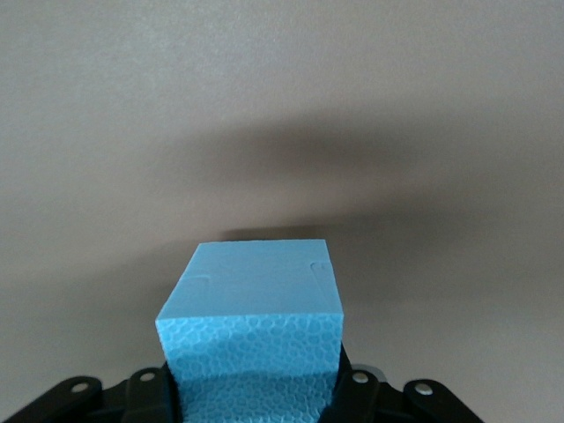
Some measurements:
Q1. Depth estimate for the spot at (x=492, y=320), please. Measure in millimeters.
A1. 221mm

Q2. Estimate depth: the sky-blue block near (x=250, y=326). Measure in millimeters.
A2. 105mm

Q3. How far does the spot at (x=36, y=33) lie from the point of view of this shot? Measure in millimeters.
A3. 153mm

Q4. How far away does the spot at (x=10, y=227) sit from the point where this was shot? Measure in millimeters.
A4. 185mm

